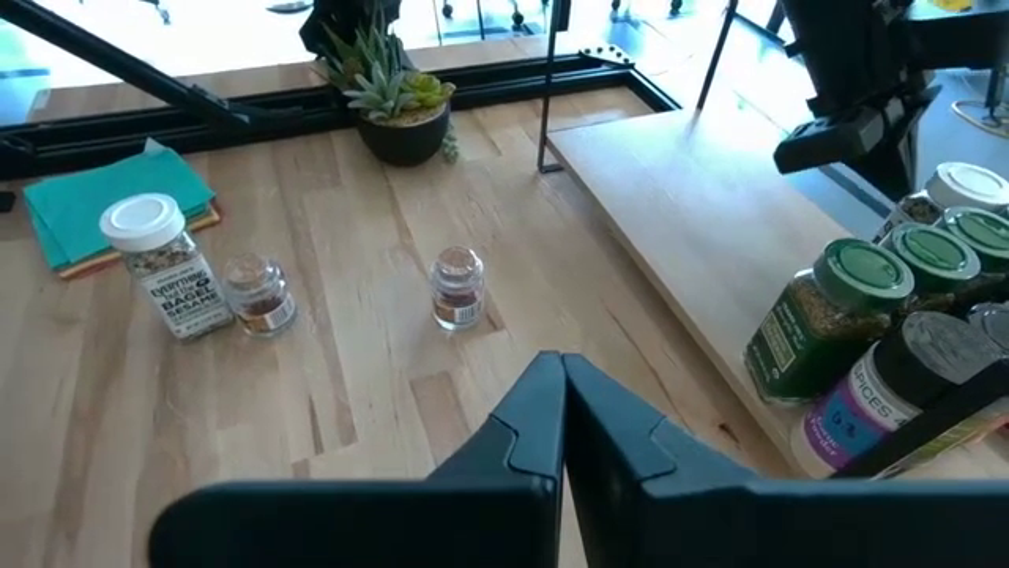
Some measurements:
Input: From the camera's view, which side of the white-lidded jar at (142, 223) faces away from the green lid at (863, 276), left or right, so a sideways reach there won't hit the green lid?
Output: left
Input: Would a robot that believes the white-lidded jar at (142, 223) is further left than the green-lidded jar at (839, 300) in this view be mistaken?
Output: no
